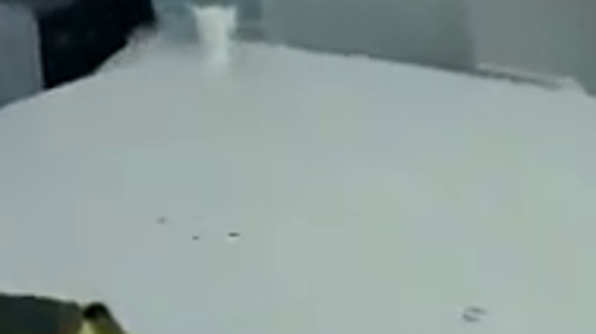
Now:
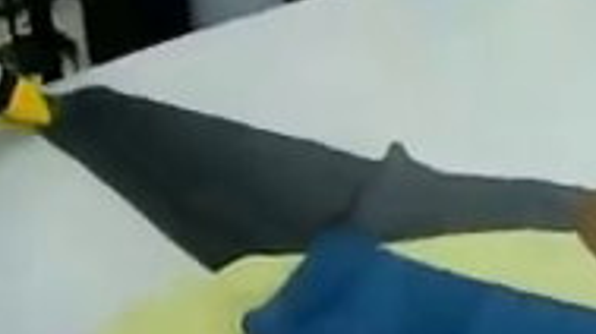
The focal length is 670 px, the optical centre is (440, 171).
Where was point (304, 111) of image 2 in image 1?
out of view
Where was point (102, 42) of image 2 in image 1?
out of view
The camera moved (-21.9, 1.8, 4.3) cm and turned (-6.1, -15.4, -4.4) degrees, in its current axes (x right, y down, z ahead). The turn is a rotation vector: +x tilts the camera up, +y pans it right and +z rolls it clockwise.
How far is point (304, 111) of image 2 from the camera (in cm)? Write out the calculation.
Same point in image 1: out of view, so can't triangulate
Depth ≈ 50.4 cm
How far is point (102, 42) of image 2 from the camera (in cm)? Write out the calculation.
Same point in image 1: out of view, so can't triangulate
Depth ≈ 256.9 cm
